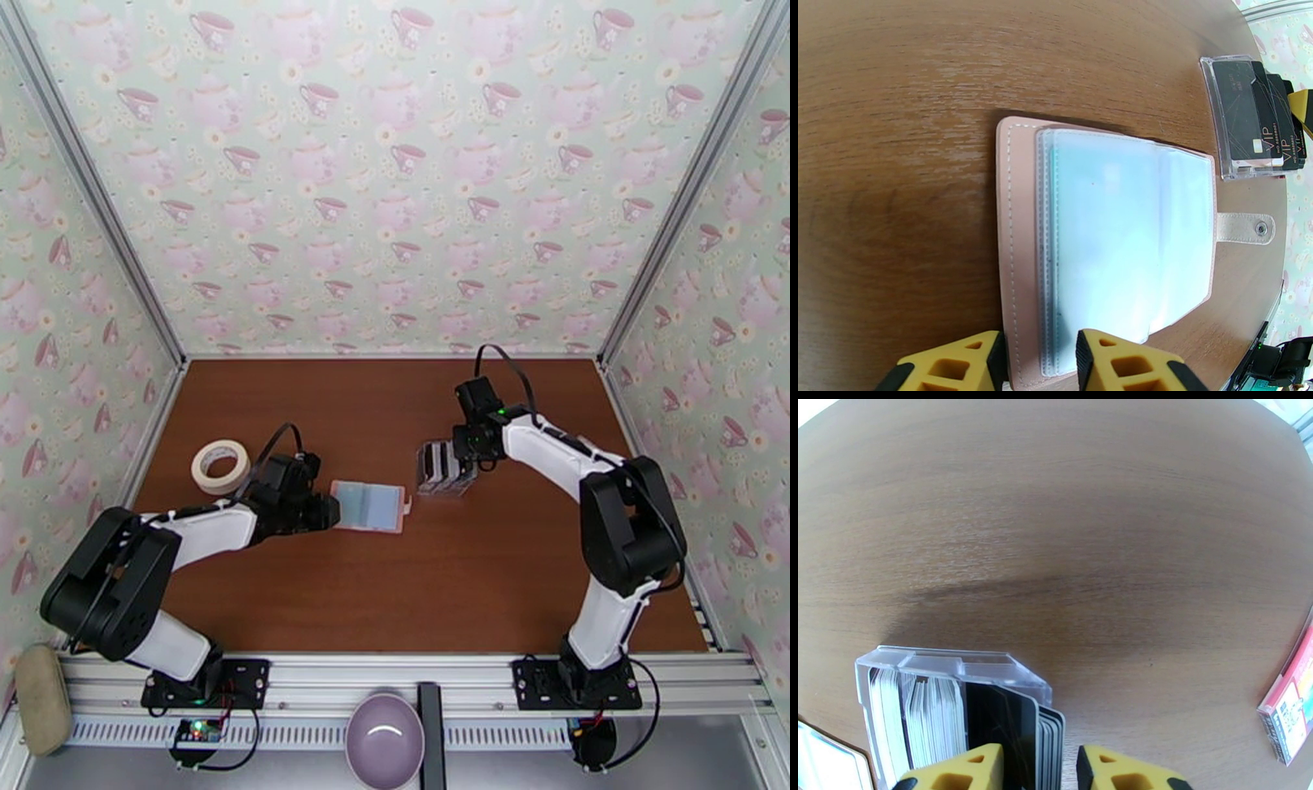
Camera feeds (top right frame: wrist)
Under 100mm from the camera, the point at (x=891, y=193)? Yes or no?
yes

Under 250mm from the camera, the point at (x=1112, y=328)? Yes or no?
yes

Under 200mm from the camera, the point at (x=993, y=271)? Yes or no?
yes

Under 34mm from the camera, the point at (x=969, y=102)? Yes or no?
no

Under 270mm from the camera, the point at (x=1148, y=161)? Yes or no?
yes

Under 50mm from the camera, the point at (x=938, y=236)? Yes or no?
no

